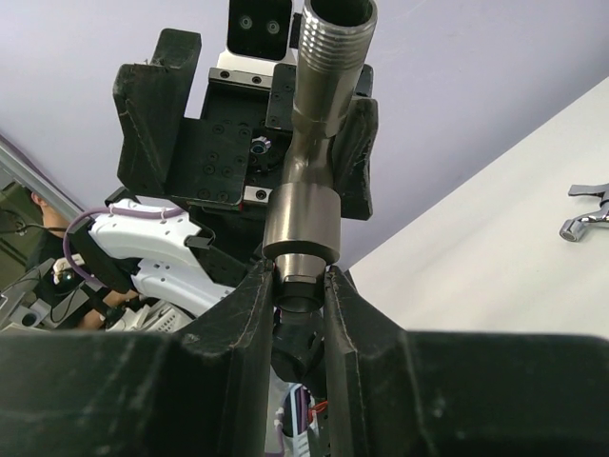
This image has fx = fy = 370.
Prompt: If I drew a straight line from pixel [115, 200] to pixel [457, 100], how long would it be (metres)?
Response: 0.607 m

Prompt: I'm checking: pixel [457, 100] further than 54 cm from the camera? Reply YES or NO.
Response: YES

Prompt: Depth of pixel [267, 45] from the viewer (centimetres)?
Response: 25.1 cm

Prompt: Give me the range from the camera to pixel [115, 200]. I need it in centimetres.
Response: 46.0 cm

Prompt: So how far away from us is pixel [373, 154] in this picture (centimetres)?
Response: 72.6 cm

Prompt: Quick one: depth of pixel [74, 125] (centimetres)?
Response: 67.9 cm

